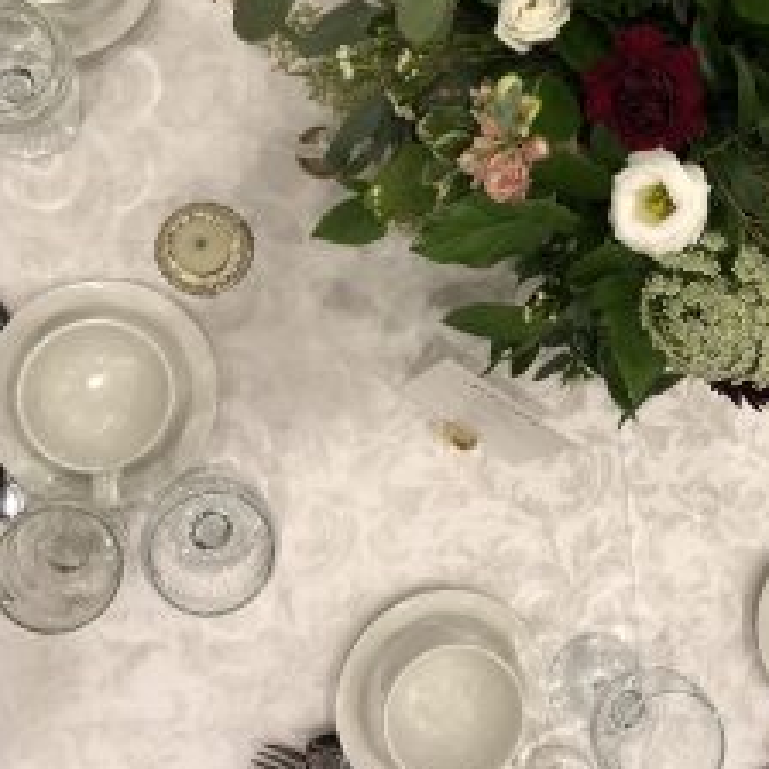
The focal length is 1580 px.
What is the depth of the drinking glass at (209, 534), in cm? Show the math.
Edges: (208, 468), (208, 618)
Real size ≈ 14.2 cm
Size in the image = 618 - 468 = 150 px
Distance from the camera = focal length × real size / size in the image = 1580 × 14.2 / 150 = 149.6 cm
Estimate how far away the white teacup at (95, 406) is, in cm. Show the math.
Edges: (14, 394), (177, 394)
Real size ≈ 15.3 cm
Size in the image = 177 - 14 = 163 px
Distance from the camera = focal length × real size / size in the image = 1580 × 15.3 / 163 = 148.3 cm
